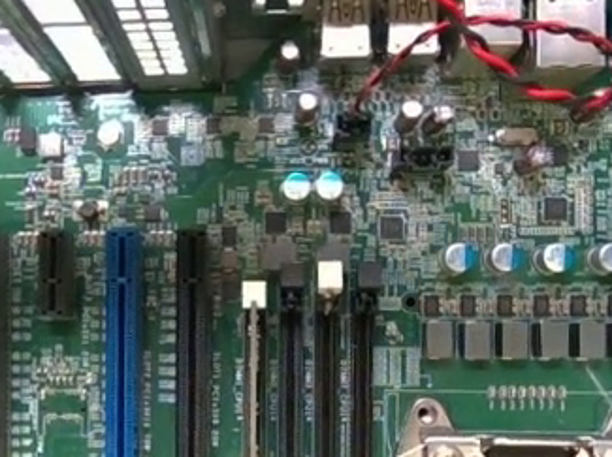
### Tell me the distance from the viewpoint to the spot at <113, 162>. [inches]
8.8

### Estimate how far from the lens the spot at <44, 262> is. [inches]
8.1

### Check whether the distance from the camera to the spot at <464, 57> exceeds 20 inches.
no

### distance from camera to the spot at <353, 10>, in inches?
8.4

